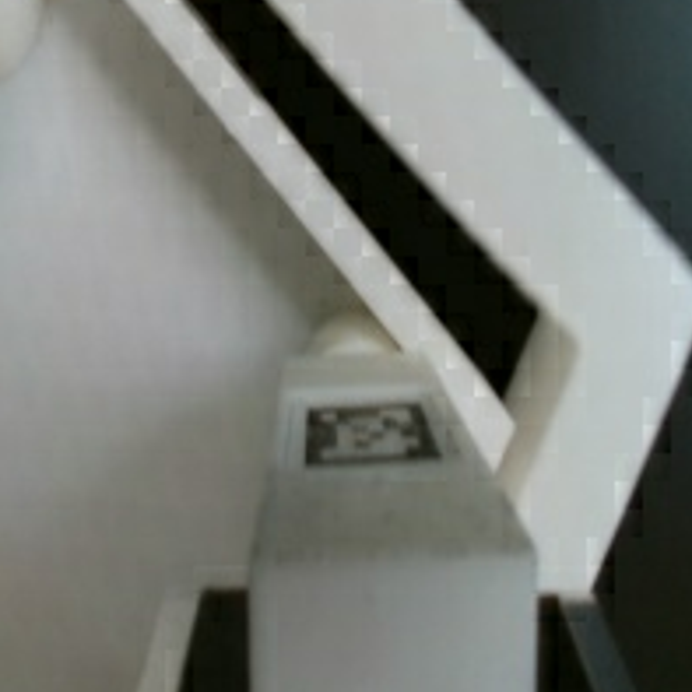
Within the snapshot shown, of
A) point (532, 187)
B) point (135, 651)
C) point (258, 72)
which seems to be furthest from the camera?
point (135, 651)

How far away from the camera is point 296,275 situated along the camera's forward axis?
0.146 metres

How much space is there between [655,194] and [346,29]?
85 mm

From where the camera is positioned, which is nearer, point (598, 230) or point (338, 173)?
point (598, 230)

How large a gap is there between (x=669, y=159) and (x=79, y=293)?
155 mm

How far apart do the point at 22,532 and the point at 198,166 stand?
0.078 meters

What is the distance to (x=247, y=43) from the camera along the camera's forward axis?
0.138 m

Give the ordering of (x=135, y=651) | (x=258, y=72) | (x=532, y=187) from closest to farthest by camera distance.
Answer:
(x=532, y=187)
(x=258, y=72)
(x=135, y=651)

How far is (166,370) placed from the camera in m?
0.151

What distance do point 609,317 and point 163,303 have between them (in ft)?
0.358

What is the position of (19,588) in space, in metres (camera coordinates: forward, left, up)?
(0.159, 0.094, -0.039)

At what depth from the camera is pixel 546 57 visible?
0.140 meters

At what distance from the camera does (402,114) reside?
0.115 metres

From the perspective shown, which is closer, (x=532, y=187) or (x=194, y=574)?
(x=532, y=187)

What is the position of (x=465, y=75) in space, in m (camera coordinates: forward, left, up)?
(0.114, -0.025, 0.031)

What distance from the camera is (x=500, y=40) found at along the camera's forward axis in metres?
0.140

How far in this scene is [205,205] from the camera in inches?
5.73

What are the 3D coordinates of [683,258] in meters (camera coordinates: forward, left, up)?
(0.145, -0.087, 0.013)

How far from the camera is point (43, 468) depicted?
0.155m

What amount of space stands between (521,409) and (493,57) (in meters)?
0.046

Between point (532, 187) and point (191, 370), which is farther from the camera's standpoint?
point (191, 370)

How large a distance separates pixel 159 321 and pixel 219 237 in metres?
0.021

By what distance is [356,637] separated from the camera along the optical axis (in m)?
0.064
